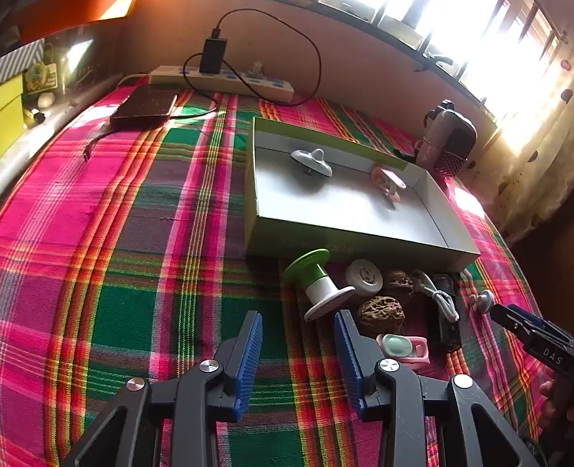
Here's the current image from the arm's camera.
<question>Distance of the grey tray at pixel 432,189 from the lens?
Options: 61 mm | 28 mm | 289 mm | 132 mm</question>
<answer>289 mm</answer>
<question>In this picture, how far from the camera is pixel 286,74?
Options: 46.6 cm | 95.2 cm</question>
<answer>46.6 cm</answer>
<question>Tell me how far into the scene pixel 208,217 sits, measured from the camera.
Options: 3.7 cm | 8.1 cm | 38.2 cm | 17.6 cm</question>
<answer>17.6 cm</answer>
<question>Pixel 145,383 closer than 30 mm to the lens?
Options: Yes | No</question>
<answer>No</answer>
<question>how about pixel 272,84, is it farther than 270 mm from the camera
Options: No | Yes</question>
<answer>Yes</answer>
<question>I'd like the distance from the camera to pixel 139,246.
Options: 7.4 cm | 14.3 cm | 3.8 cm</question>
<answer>14.3 cm</answer>
